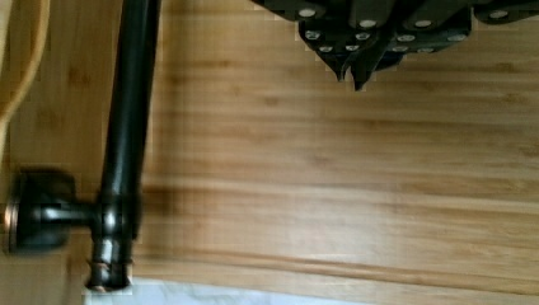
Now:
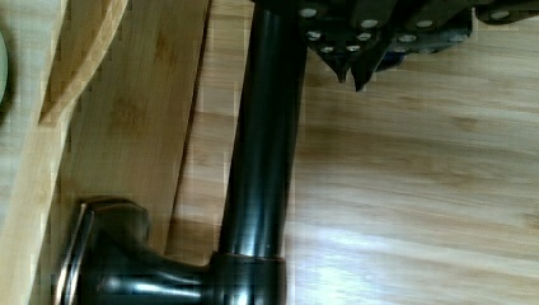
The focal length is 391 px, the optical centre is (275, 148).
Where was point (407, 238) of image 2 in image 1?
[236, 180]
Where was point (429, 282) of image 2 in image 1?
[250, 207]
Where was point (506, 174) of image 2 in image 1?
[298, 131]
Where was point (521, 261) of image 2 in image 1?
[309, 188]
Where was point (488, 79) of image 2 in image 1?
[287, 67]
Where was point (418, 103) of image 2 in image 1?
[242, 89]
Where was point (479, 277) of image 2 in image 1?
[282, 201]
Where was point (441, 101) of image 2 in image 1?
[257, 85]
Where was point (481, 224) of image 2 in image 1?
[282, 166]
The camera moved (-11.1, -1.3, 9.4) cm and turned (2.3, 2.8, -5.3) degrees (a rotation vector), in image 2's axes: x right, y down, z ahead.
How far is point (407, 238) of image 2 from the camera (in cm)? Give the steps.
Same point in image 1: (236, 180)
Lens distortion: small
With the camera's turn undone = (236, 180) rotated by (-2.3, -2.8, 5.3) degrees = (213, 191)
Shift in x = 213 - 407 = -194 px
Pixels from centre = 213 - 275 = -62 px
Depth = (focal length * move right - pixels from centre * move ahead) / shift = (391 * (-11.1) - (-62) * 9.4) / (-194) = (-4340.1 - (-582.8)) / (-194) = -3757.3 / (-194) = 19.4 cm
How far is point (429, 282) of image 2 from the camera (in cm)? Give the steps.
Same point in image 1: (250, 207)
Lens distortion: small
With the camera's turn undone = (250, 207) rotated by (-2.3, -2.8, 5.3) degrees = (224, 220)
Shift in x = 224 - 429 = -205 px
Pixels from centre = 224 - 275 = -51 px
Depth = (focal length * move right - pixels from centre * move ahead) / shift = (391 * (-11.1) - (-51) * 9.4) / (-205) = (-4340.1 - (-479.4)) / (-205) = -3860.7 / (-205) = 18.8 cm
